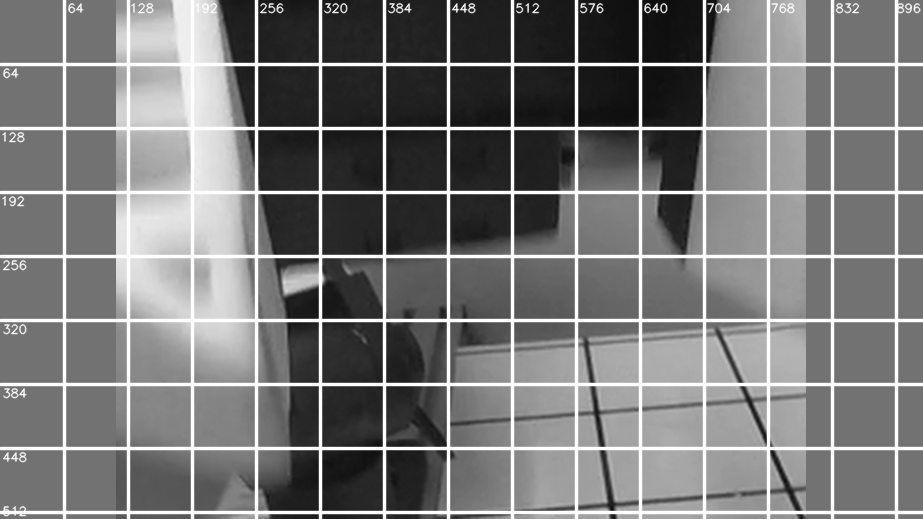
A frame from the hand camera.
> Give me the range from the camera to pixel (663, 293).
71.3 cm
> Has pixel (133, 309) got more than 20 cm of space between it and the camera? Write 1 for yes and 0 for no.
0
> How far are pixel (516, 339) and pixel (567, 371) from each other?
12.2 cm
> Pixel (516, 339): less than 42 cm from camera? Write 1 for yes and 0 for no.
0
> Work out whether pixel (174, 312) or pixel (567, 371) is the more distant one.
pixel (567, 371)
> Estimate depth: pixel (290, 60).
14.5 cm
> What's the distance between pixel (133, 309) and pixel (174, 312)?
0.4 cm
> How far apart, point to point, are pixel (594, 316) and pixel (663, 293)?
5.9 cm
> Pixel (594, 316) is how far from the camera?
73.0 cm
